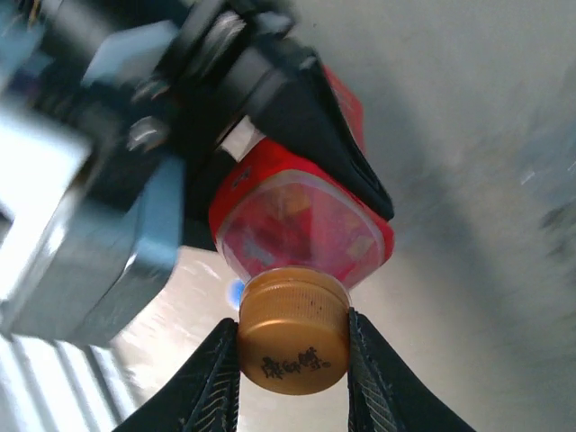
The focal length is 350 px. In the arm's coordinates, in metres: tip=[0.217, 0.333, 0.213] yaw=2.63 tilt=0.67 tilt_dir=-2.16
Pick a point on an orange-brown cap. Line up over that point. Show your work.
Orange-brown cap: pixel (292, 328)
Going straight down, the gripper lands at: (293, 334)
Offset right in the image ~ -0.002 m
Offset up in the image ~ 0.003 m
Image right, in the arm's axes = (cos(yaw), sin(yaw)) = (cos(2.63), sin(2.63)) = (-0.872, 0.490)
Image up, in the arm's axes = (-sin(yaw), cos(yaw)) = (-0.490, -0.872)
Move = offset right * image right + offset up * image up = -0.002 * (-0.872, 0.490) + 0.003 * (-0.490, -0.872) = (0.000, -0.004) m
Goal = tip + move = (0.217, 0.333) + (0.000, -0.004) = (0.217, 0.329) m
Length of the move = sqrt(0.000**2 + (-0.004)**2) = 0.004 m
Already lined up (within 0.02 m)? 0.004 < 0.02, so yes
